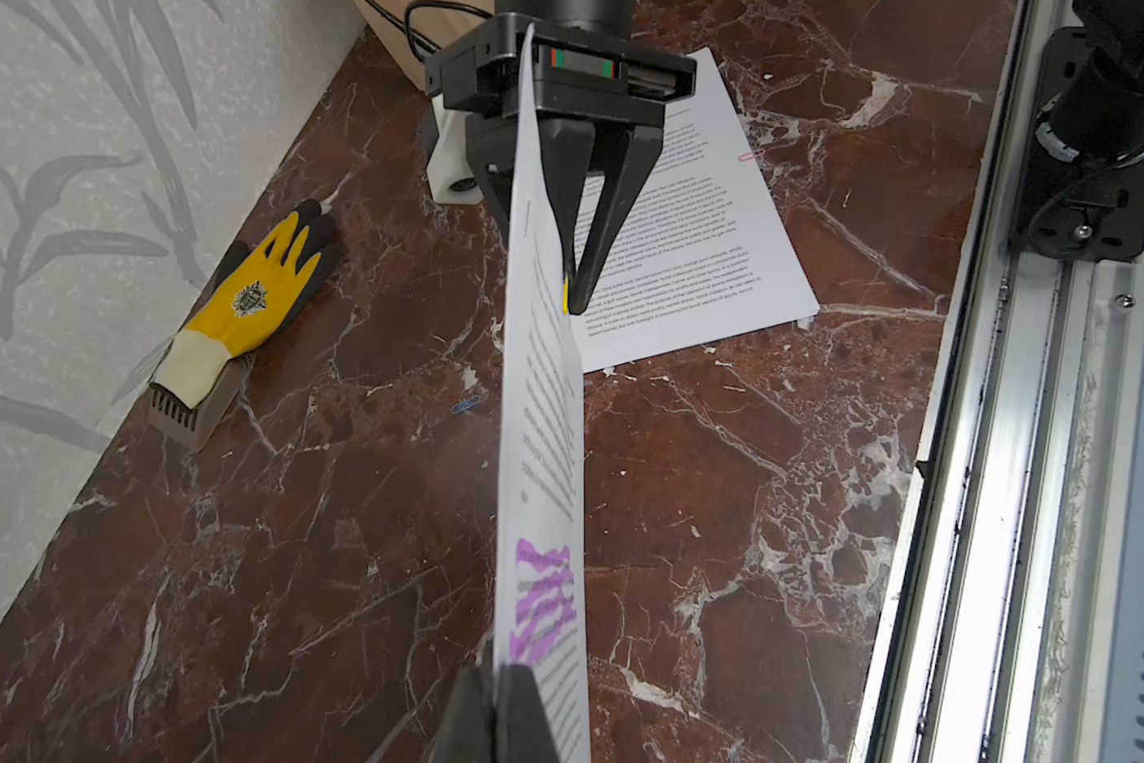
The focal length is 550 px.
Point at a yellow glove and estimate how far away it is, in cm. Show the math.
Position in the image: (260, 297)
Edges: (167, 389), (333, 223)
Size in pixels = √((333 - 167)² + (389 - 223)²) = 235 px
Physical size ≈ 23.1 cm
Distance from the camera = focal length × physical size / size in pixels = 550 × 23.1 / 235 = 54.1 cm
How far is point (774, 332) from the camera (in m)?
0.432
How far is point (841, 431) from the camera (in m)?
0.392
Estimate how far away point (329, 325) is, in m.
0.568
